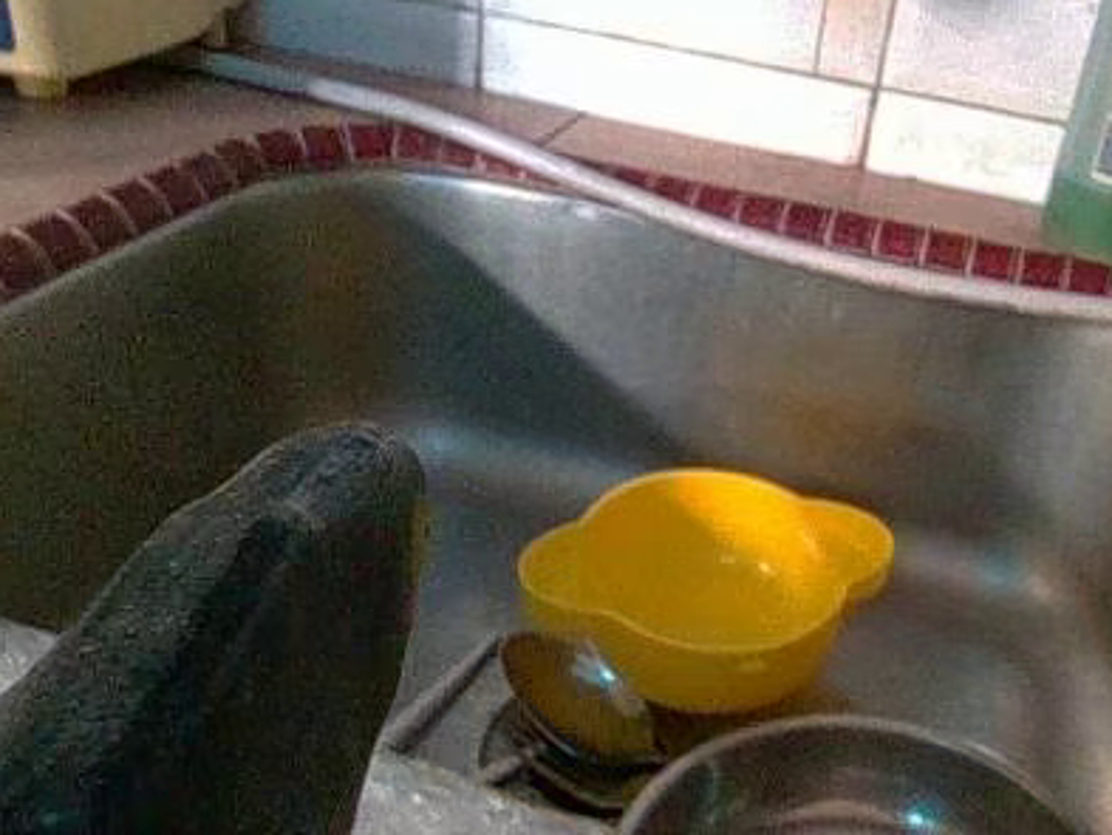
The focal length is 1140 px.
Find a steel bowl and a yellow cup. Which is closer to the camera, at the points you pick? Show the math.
Steel bowl: at (901, 825), depth ≈ 39.0 cm
Yellow cup: at (691, 576), depth ≈ 44.2 cm
Comparison: 39.0 < 44.2
Closer: steel bowl
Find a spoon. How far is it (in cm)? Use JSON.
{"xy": [561, 700], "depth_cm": 41.6}
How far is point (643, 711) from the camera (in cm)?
41.4
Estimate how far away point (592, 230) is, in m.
0.478
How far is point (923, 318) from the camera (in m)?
0.455
